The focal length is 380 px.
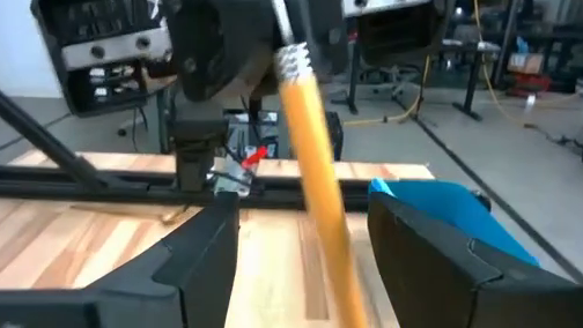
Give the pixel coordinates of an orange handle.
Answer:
(312, 173)

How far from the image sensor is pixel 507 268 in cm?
6.8

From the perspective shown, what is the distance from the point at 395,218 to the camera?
0.298 feet

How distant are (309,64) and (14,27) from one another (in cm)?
465.9

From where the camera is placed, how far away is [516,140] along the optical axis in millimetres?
3581

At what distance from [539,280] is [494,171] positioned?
3.22 meters

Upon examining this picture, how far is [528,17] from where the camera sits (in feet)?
15.16

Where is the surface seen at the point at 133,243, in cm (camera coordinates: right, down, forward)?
(-19.6, 9.8, 46.1)

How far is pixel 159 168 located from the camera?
2.096 ft

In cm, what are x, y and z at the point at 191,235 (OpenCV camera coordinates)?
(-2.0, 1.4, 7.5)

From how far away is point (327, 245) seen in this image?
111 millimetres

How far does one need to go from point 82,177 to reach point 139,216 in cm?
10.2

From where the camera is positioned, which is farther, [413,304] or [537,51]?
[537,51]

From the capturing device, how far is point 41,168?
0.58 meters

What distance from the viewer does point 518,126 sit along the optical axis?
4016 millimetres

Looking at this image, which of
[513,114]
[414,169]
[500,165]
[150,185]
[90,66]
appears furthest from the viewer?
[513,114]

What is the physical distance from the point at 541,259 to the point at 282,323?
2003mm

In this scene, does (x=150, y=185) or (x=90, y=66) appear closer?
(x=90, y=66)
